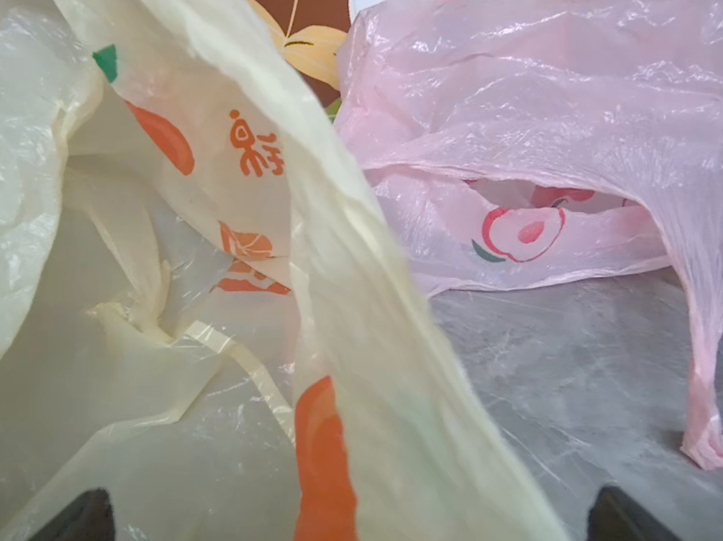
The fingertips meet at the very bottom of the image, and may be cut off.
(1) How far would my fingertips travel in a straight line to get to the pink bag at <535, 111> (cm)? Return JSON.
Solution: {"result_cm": 30.4}
